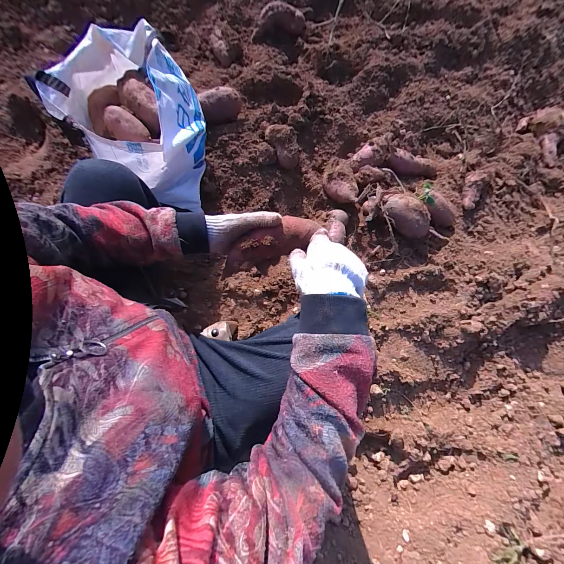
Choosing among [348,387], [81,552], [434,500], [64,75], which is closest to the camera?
[81,552]

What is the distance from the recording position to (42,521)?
142 mm

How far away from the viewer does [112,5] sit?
3.296ft

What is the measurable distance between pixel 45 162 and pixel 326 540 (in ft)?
4.24

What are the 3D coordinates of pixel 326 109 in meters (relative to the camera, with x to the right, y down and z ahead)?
(0.146, -0.566, 0.901)

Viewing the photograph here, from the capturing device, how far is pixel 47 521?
0.14 m

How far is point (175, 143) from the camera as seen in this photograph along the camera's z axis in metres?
0.65

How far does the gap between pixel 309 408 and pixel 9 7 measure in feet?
5.17

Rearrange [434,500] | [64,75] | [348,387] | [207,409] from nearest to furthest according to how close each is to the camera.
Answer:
[348,387] → [207,409] → [64,75] → [434,500]

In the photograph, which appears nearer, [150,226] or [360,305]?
[360,305]

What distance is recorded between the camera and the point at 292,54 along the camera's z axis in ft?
3.12

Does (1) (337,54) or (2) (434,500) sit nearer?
(2) (434,500)

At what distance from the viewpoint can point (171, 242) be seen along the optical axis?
40.9 centimetres

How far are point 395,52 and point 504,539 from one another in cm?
143.0

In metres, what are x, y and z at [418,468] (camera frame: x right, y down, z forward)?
(0.368, 0.504, 0.740)

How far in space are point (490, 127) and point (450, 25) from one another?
39.0 cm

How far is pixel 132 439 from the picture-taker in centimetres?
20.1

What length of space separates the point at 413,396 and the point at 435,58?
3.779 ft

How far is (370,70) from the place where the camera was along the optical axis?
92.7cm

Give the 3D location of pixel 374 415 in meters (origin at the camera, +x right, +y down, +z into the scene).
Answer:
(0.253, 0.365, 0.749)

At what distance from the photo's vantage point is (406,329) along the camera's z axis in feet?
2.58

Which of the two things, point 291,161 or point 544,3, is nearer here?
point 291,161

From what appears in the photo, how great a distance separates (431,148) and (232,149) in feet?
2.27
